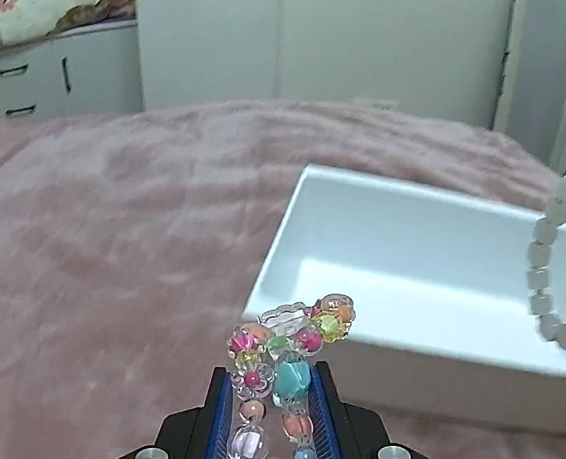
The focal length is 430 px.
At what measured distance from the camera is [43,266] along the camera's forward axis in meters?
0.38

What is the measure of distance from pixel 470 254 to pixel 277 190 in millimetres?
231

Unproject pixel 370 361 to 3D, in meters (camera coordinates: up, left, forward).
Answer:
(-0.083, -0.057, 0.258)

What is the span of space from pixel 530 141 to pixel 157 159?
1.62m

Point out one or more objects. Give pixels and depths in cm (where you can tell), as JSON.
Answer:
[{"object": "multicoloured plastic bead bracelet", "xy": [275, 422]}, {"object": "open white rectangular box", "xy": [425, 272], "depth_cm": 40.0}]

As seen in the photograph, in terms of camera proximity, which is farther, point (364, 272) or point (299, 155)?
point (299, 155)

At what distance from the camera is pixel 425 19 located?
1210 mm

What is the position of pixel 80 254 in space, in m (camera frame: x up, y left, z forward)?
(-0.022, 0.207, 0.401)

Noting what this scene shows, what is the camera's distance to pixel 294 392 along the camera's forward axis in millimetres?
106

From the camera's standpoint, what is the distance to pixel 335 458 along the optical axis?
72 millimetres

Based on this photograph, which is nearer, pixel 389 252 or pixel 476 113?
pixel 389 252

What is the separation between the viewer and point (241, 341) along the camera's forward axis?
0.12 meters

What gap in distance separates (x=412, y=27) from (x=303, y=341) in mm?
1374

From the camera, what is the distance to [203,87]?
1.17 meters

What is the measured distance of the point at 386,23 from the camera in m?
1.21

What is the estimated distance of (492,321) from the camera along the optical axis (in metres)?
0.37

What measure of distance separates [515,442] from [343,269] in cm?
23.3

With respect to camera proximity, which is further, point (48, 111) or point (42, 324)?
point (48, 111)
